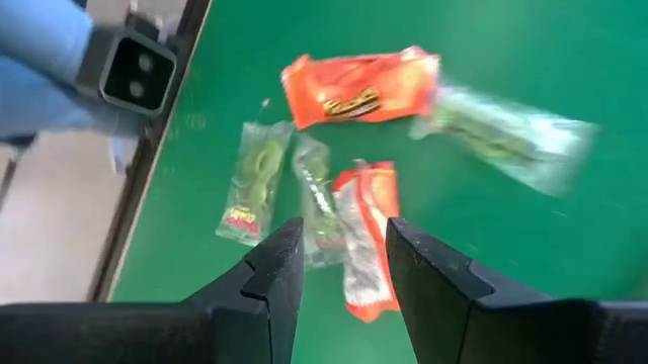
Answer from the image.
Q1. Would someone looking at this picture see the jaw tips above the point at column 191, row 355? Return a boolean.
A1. True.

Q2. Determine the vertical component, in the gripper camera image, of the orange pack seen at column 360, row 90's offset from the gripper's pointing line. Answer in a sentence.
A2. Looking through the wrist camera, the vertical separation between the gripper's forward line and the orange pack seen at column 360, row 90 is 3.8 centimeters up.

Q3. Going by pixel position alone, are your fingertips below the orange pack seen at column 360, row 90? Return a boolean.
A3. True.

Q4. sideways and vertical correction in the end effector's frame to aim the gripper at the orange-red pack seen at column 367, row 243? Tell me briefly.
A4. You'd move 1.2 centimeters right and 3.2 centimeters down.

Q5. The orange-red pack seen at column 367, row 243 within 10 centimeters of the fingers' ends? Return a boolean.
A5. True

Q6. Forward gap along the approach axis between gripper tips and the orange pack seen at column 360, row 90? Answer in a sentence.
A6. The forward distance from the fingertips along the gripper's pointing direction to the orange pack seen at column 360, row 90 is 8.4 centimeters.

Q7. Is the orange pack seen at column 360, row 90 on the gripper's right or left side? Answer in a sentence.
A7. Relative to the end effector, the orange pack seen at column 360, row 90 falls on the right.

